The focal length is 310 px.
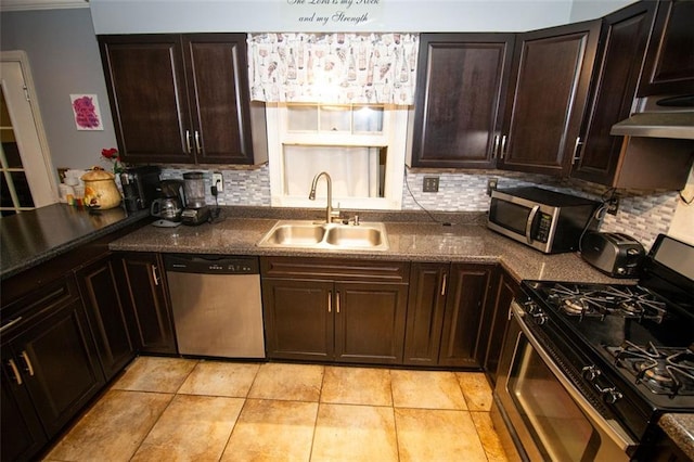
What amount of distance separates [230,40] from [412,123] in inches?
47.8

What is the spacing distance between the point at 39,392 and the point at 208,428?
2.64 feet

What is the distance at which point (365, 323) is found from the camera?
2002 mm

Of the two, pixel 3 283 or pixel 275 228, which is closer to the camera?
pixel 3 283

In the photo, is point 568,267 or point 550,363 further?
point 568,267

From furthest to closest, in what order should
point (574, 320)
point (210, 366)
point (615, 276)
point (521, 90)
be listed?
1. point (210, 366)
2. point (521, 90)
3. point (615, 276)
4. point (574, 320)

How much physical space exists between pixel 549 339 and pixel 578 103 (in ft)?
3.88

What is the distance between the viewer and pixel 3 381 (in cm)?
134

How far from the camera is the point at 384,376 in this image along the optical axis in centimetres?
208

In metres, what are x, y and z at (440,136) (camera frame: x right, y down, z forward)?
(0.58, -0.59, 1.94)

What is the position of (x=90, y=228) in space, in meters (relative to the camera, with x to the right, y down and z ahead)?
(-1.51, -0.02, 1.84)

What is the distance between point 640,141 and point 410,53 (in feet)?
3.94

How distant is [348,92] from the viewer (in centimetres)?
192

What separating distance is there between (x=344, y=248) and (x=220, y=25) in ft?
4.96

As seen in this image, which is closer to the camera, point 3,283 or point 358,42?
point 3,283

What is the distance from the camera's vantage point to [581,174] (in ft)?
5.29

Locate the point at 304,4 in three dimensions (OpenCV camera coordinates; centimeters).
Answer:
(-25, -131, 182)

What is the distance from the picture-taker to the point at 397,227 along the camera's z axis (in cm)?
226

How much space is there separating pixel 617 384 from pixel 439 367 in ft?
4.17

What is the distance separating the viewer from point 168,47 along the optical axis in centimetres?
187

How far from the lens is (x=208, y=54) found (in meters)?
1.87

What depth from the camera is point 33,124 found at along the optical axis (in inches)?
91.4

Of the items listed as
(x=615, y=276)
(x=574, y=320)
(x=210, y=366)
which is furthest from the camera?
(x=210, y=366)
